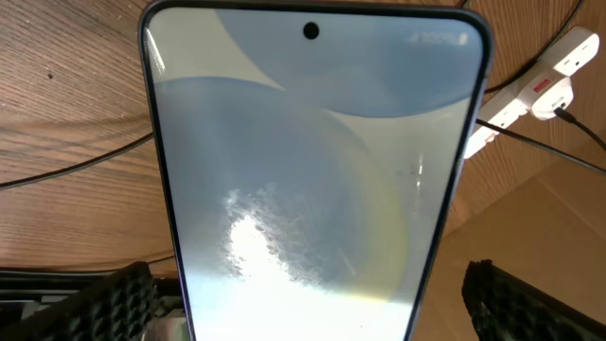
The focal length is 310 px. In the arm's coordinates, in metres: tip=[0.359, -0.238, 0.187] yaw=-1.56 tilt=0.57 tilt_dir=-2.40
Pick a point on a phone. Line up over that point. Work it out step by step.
Phone: at (316, 96)
Going straight down, the gripper lands at: (300, 280)
Offset right in the image: about 0.012 m
Offset up in the image: about 0.054 m
Image right, in the arm's axes = (cos(yaw), sin(yaw)) = (cos(-1.56), sin(-1.56)) = (0.011, -1.000)
Image up, in the arm's axes = (-sin(yaw), cos(yaw)) = (1.000, 0.011)
Move = offset right * image right + offset up * image up = 0.012 * (0.011, -1.000) + 0.054 * (1.000, 0.011) = (0.054, -0.011) m
Target = tip + move = (0.359, -0.238) + (0.054, -0.011) = (0.413, -0.249) m
Length of the move = sqrt(0.054^2 + (-0.011)^2) = 0.055 m
Lined up to begin with (within 0.02 m)? 0.055 >= 0.02, so no
